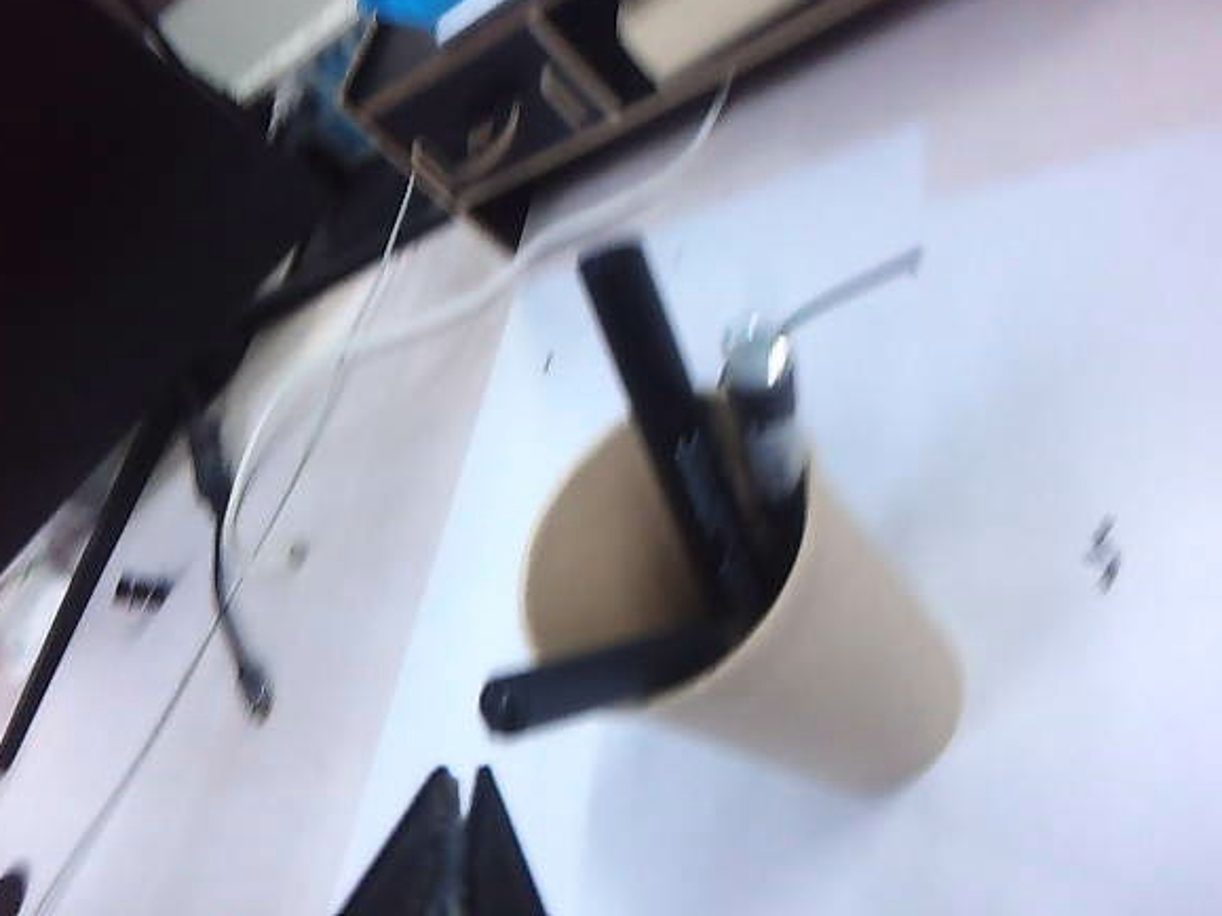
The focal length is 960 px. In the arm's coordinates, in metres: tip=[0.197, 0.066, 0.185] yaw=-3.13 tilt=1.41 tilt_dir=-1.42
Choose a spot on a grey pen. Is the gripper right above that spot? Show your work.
Grey pen: at (769, 378)
Where the gripper would land: below the picture
Error right in the picture: about 0.025 m
Error up in the picture: about 0.073 m
Picture right, in the arm's axes = (cos(yaw), sin(yaw)) = (cos(-3.13), sin(-3.13)) = (-1.000, -0.012)
Picture up, in the arm's axes = (-sin(yaw), cos(yaw)) = (0.012, -1.000)
Move = error right * picture right + error up * picture up = 0.025 * (-1.000, -0.012) + 0.073 * (0.012, -1.000) = (-0.024, -0.073) m
Target = tip + move = (0.197, 0.066) + (-0.024, -0.073) = (0.173, -0.007) m
Distance to move = sqrt((-0.024)^2 + (-0.073)^2) = 0.077 m
Lined up (within 0.02 m)? 0.077 >= 0.02, so no
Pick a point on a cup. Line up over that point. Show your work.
Cup: at (800, 642)
Where the gripper would land: below the picture
Error right in the picture: about 0.002 m
Error up in the picture: about 0.055 m
Picture right, in the arm's axes = (cos(yaw), sin(yaw)) = (cos(-3.13), sin(-3.13)) = (-1.000, -0.012)
Picture up, in the arm's axes = (-sin(yaw), cos(yaw)) = (0.012, -1.000)
Move = error right * picture right + error up * picture up = 0.002 * (-1.000, -0.012) + 0.055 * (0.012, -1.000) = (-0.001, -0.055) m
Target = tip + move = (0.197, 0.066) + (-0.001, -0.055) = (0.196, 0.011) m
Distance to move = sqrt((-0.001)^2 + (-0.055)^2) = 0.055 m
Lined up already (within 0.02 m)? 0.055 >= 0.02, so no
